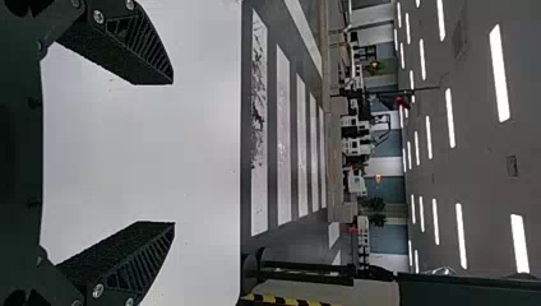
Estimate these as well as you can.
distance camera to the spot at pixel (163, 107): 47 cm
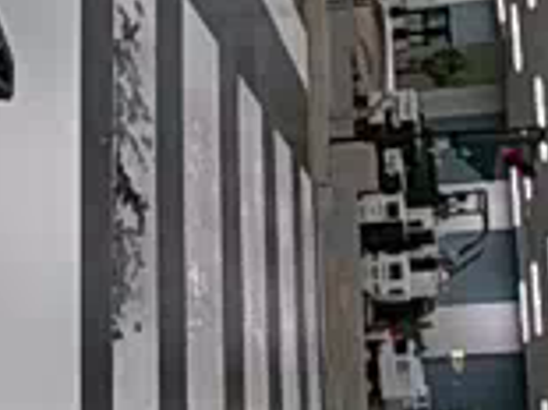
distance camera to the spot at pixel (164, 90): 329 cm
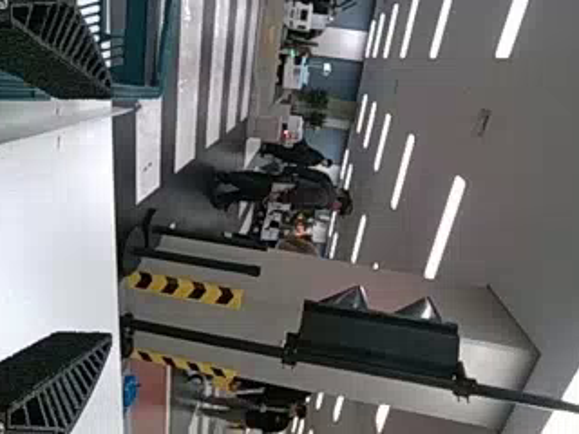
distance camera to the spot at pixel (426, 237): 498 cm
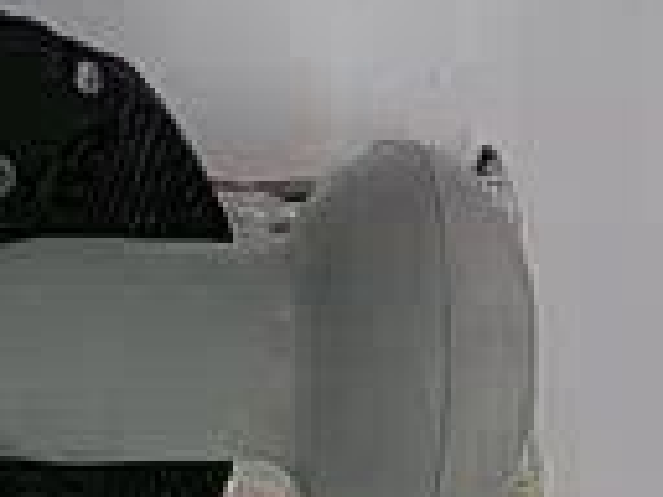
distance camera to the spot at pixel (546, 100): 41 cm
